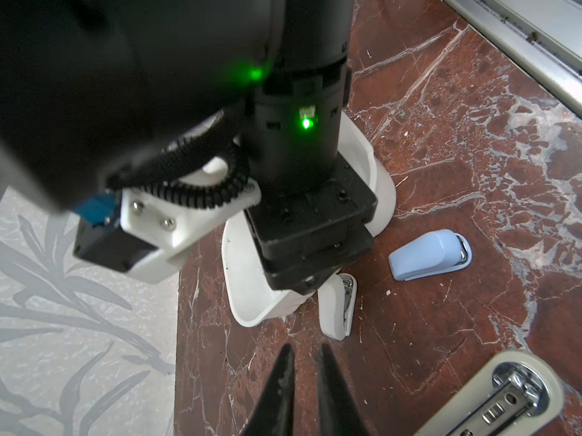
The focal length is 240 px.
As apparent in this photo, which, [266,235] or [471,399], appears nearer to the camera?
[266,235]

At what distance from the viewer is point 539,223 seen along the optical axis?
163 mm

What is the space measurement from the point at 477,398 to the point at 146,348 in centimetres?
63.3

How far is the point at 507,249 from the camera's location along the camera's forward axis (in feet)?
0.566

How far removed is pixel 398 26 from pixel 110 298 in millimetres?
724

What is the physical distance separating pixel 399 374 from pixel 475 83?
255mm

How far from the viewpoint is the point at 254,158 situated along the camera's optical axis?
11.8 centimetres

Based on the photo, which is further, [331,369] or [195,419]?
[195,419]

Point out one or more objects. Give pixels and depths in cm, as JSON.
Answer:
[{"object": "small white stapler", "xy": [337, 305], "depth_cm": 23.9}]

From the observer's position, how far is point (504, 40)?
0.663ft

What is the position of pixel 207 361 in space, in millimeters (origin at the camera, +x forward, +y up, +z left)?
(461, -246, 152)

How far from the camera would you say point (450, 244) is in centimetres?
17.2

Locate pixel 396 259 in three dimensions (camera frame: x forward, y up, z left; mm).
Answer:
(206, -33, -91)

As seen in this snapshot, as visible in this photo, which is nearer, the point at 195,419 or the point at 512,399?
the point at 512,399

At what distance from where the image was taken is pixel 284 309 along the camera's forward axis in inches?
11.15

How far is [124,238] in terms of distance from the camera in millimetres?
123

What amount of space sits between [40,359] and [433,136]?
711 mm

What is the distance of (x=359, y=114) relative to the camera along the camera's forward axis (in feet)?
1.020
